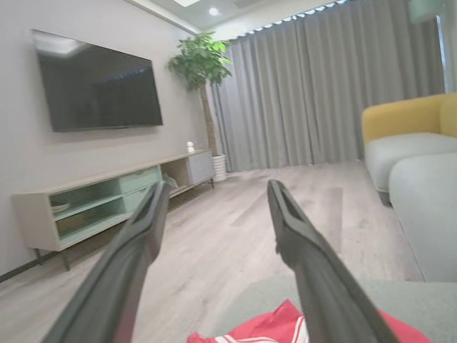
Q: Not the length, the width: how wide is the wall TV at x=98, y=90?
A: 0.74 m
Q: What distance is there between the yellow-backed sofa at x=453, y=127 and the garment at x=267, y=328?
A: 2.45 m
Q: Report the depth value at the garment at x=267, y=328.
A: 0.34 m
